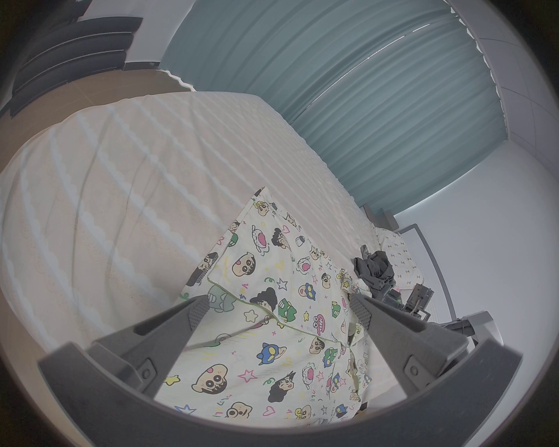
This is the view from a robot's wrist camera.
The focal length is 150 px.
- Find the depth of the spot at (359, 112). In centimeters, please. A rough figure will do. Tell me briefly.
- Depth: 105 cm.
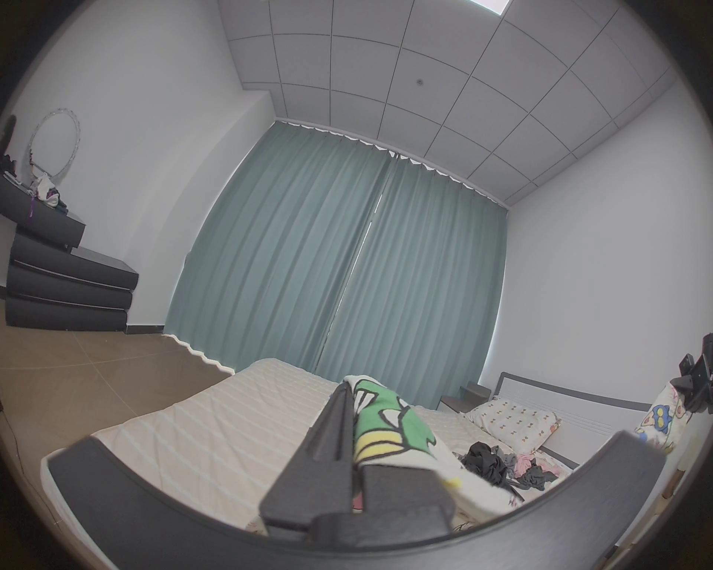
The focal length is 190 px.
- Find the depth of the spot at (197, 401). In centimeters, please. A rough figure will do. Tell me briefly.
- Depth: 50 cm.
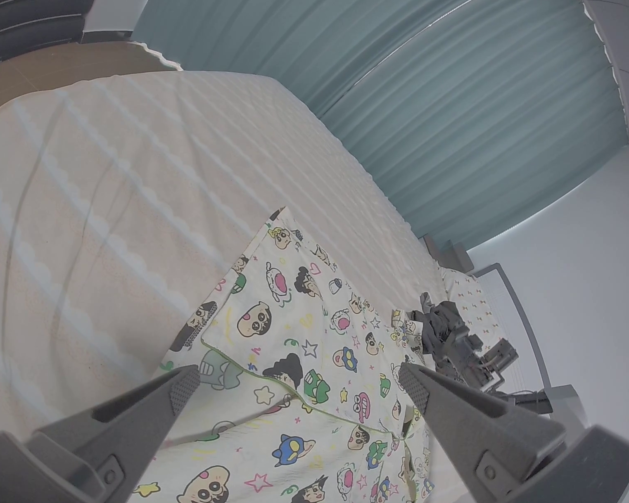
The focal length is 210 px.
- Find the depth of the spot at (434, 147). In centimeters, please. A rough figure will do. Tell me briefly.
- Depth: 128 cm.
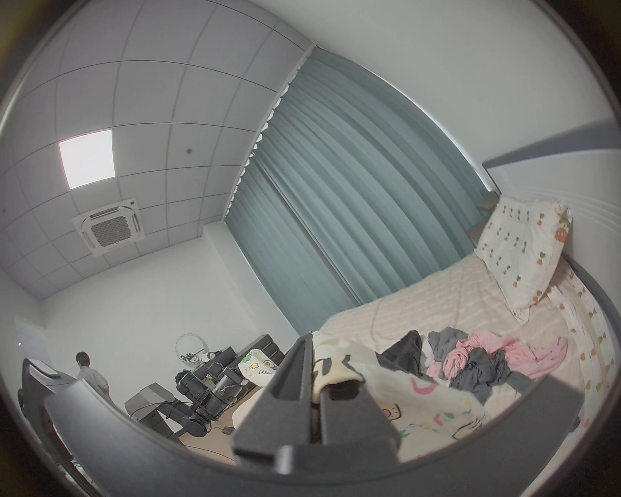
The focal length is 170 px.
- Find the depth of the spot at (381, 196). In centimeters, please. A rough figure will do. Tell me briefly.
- Depth: 142 cm.
